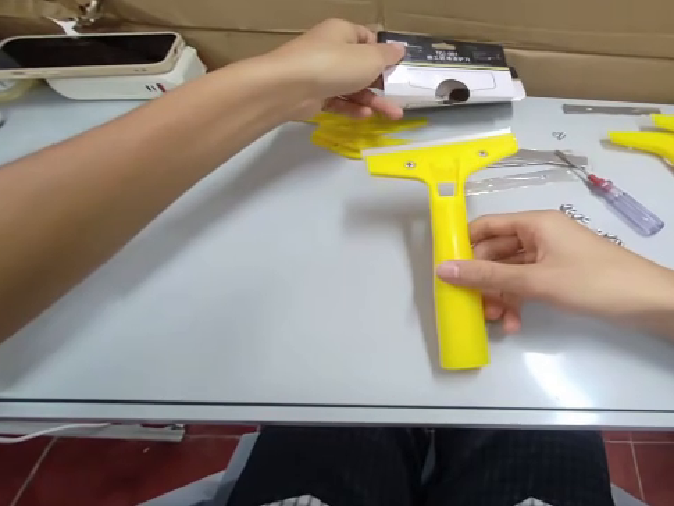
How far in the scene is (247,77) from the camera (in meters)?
0.266

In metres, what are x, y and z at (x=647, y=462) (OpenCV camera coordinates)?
(0.657, 0.602, 0.853)

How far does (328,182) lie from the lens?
14.50 inches

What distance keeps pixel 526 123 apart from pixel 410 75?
0.410 ft

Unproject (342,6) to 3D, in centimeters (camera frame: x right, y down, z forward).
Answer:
(0.6, -29.6, 39.7)

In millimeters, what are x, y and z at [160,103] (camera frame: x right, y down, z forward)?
(-84, -103, 257)

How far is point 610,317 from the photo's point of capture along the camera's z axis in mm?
198

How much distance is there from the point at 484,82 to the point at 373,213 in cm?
17.5

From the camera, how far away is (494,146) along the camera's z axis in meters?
0.265

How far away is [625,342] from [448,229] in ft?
0.477

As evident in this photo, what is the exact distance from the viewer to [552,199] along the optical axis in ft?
1.036

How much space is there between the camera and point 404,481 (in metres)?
0.530

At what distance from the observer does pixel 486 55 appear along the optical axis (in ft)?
1.134

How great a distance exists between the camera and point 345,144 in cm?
38.8

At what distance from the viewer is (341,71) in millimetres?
281

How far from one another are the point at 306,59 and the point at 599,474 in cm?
58.3
